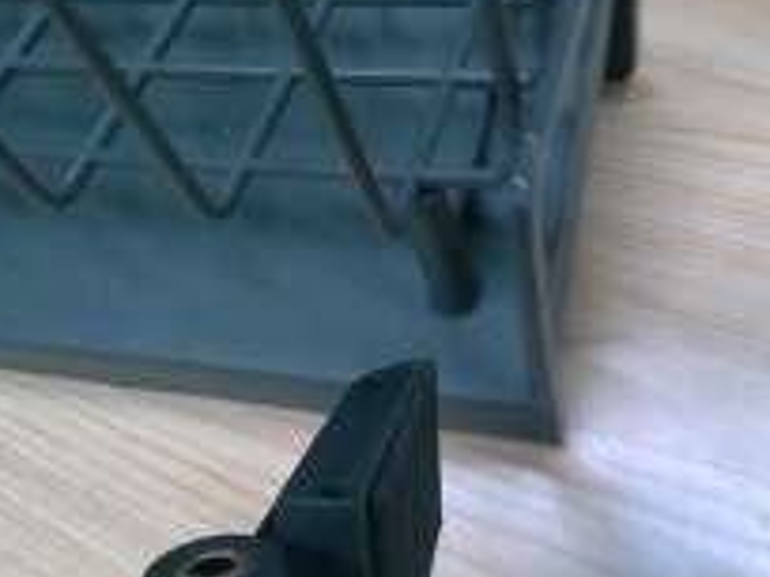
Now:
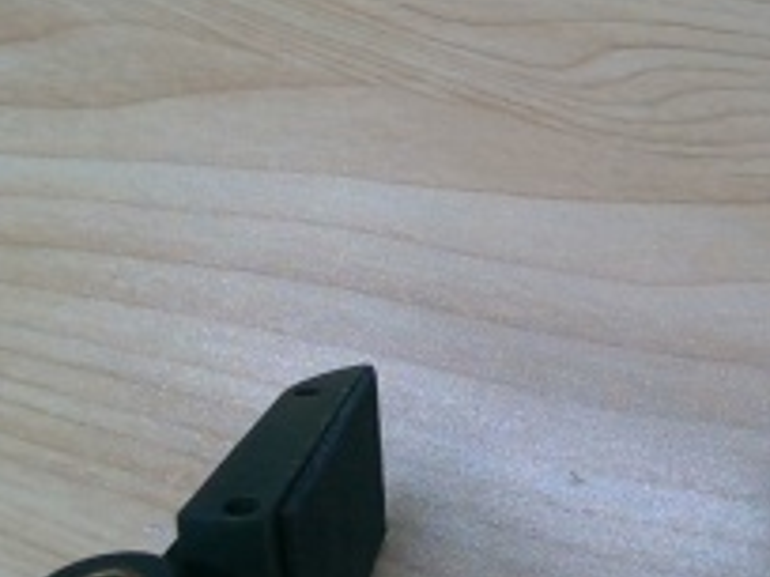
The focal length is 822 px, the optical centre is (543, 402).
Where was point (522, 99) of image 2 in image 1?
out of view
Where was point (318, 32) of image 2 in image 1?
out of view
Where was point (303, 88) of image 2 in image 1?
out of view
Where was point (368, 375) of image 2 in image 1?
on the gripper
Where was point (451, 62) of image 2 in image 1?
out of view
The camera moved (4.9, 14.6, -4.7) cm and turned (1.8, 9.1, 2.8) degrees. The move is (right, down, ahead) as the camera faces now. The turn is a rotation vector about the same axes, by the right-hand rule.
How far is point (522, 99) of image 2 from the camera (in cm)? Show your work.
In image 1: out of view, so can't triangulate
Depth ≈ 14.4 cm
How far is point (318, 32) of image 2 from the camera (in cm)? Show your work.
In image 1: out of view, so can't triangulate
Depth ≈ 15.2 cm
